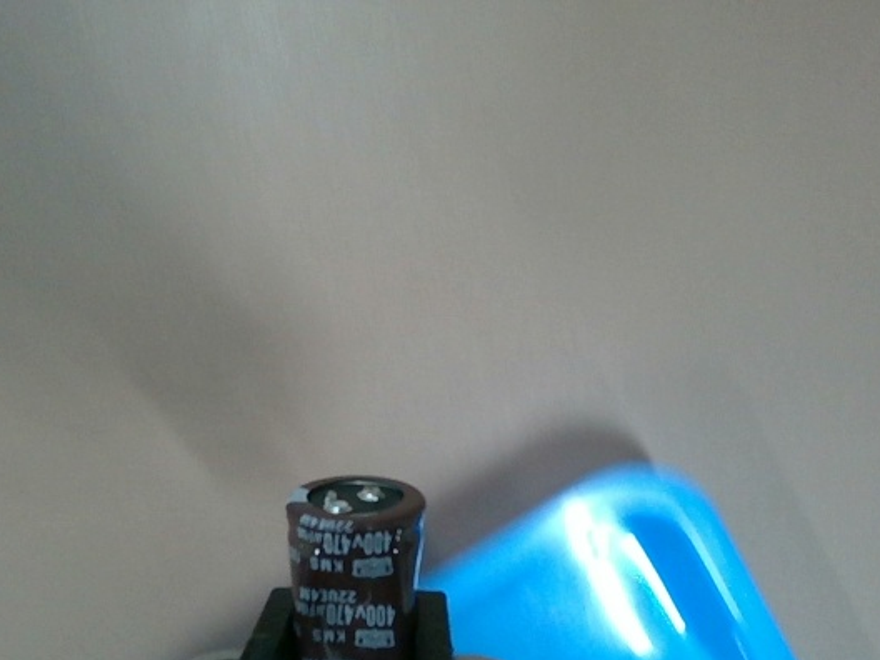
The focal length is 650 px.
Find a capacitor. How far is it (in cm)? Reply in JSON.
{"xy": [354, 625], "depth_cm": 13.2}
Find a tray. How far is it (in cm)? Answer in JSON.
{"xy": [692, 552], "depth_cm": 23.7}
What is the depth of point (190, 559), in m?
0.250
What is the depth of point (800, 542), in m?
0.268
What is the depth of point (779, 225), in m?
0.241
